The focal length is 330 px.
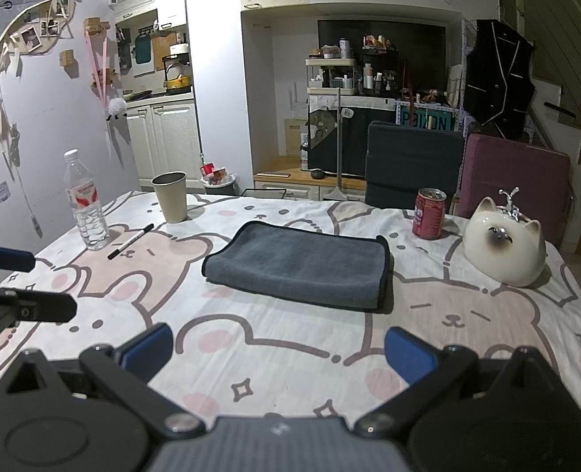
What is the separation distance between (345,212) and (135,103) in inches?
98.01

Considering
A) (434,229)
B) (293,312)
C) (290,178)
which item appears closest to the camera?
(293,312)

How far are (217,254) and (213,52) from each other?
2.030m

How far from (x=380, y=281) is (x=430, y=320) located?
0.314ft

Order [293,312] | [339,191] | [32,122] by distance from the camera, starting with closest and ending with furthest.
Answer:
[293,312]
[32,122]
[339,191]

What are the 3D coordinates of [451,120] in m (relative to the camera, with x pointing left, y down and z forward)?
(-1.028, -0.747, 1.827)

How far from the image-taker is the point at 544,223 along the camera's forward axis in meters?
1.668

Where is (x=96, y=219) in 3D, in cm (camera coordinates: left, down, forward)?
(41.3, -4.0, 61.5)

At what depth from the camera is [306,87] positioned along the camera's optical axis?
250.1 centimetres

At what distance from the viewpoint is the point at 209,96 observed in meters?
2.219

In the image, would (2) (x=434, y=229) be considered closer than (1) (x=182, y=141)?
Yes

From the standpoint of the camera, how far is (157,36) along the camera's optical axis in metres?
2.510

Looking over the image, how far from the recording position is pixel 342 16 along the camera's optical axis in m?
2.018

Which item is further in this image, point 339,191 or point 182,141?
point 182,141

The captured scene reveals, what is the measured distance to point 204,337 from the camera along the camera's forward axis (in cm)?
42.6

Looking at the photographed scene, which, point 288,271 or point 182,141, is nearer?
point 288,271

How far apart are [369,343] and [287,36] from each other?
2.579 m

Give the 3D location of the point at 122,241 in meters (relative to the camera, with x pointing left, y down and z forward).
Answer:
(0.375, 0.008, 0.666)

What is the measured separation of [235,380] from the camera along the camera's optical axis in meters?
0.364

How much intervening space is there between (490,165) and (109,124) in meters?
1.921

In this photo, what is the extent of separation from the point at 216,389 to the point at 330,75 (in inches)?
84.79

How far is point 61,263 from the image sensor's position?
1.949 feet

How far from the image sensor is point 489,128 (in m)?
1.687
